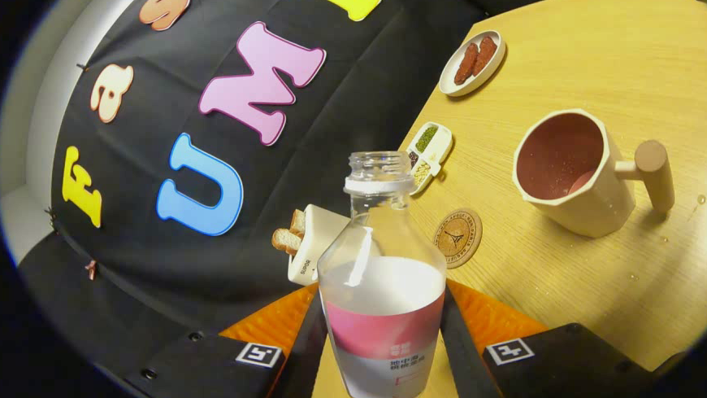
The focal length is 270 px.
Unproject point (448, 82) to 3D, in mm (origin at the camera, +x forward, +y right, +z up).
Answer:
(582, 237, 336)

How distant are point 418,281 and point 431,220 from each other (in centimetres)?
31.2

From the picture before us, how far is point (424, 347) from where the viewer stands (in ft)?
0.371

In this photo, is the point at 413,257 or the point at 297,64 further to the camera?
the point at 297,64

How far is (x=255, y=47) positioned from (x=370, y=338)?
32.32 inches

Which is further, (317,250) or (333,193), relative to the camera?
(333,193)

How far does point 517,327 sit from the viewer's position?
0.274 ft

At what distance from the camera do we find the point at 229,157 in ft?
2.265

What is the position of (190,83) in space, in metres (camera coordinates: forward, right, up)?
(0.614, -0.503, 0.370)

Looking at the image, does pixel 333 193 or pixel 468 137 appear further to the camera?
pixel 333 193

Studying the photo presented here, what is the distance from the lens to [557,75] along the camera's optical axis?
293 millimetres

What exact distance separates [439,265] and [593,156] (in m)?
0.172

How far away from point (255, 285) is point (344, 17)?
101.0 centimetres

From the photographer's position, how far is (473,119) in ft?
1.462

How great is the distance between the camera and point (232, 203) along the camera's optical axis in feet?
2.376

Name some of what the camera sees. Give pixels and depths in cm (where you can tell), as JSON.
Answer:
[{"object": "clear uncapped bottle", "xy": [381, 277]}, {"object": "wooden table", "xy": [631, 59]}, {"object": "white toast holder", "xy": [308, 242], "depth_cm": 42.4}, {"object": "round brown coaster", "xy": [459, 238], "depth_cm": 31.7}, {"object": "beige cup", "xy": [575, 172], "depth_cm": 17.3}, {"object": "plate", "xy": [473, 62], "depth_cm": 51.8}]

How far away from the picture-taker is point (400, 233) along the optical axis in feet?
0.371

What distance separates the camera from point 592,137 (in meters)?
0.128
